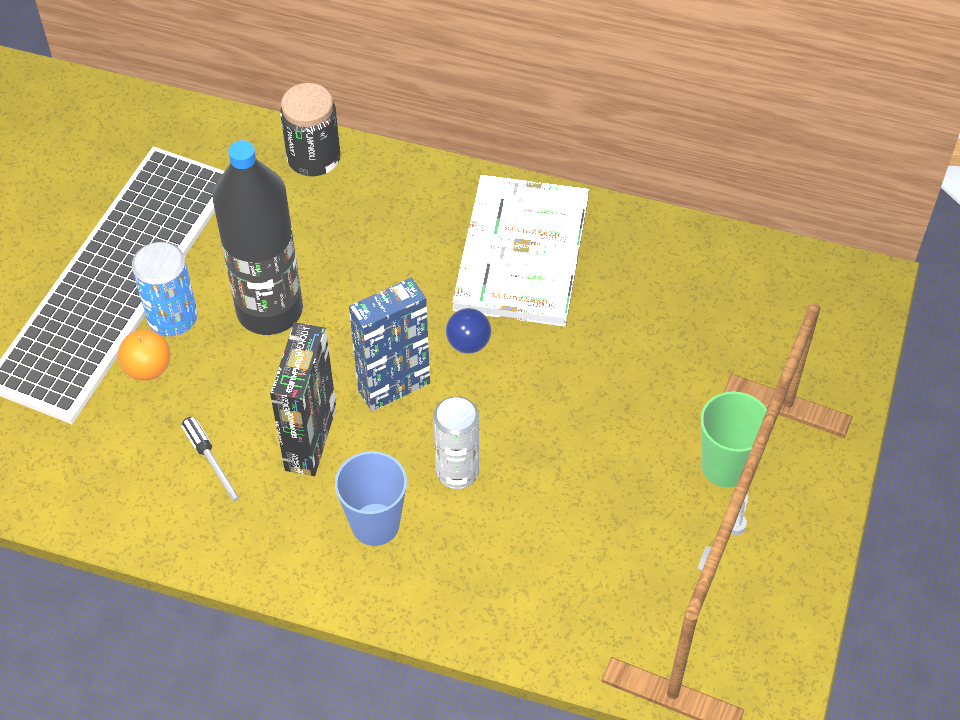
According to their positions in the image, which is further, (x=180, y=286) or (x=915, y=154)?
(x=915, y=154)

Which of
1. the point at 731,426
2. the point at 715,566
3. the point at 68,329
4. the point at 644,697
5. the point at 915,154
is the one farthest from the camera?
the point at 915,154

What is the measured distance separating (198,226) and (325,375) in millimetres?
370

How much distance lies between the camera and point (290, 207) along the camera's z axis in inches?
90.86

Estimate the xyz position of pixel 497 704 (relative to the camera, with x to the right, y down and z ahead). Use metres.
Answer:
(0.028, 0.555, 2.722)

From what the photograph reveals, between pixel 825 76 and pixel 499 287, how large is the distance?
527 millimetres

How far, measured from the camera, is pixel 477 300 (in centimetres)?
219.7

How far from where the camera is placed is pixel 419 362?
82.44 inches

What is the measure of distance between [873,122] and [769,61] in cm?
17.0

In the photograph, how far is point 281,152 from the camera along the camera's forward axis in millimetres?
2363

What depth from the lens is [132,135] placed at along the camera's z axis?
93.75 inches

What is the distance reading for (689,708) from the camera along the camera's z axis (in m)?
1.89

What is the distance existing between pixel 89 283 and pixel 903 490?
1483 millimetres

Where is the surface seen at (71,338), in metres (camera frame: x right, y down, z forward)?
(-0.524, -0.028, 2.166)

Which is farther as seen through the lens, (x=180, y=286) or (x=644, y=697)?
(x=180, y=286)

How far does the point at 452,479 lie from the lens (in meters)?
2.04

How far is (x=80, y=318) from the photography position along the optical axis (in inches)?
85.95
